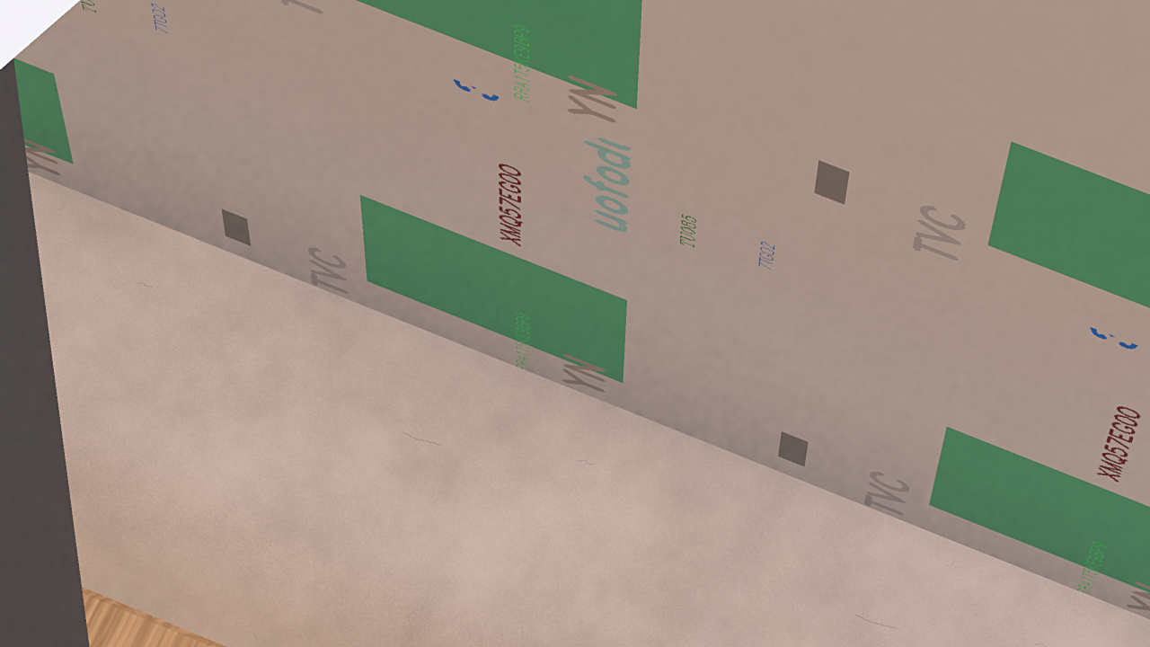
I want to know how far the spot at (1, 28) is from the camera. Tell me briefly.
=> About 0.381 m from the camera.
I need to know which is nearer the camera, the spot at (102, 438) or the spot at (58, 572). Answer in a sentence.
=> The nearer one is the spot at (58, 572).
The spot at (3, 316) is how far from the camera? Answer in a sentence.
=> I'd say 0.485 m.
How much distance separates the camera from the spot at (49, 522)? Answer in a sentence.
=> It's about 0.551 m away.
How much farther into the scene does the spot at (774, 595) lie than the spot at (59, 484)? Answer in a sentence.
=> The spot at (774, 595) is 1.167 m farther back.
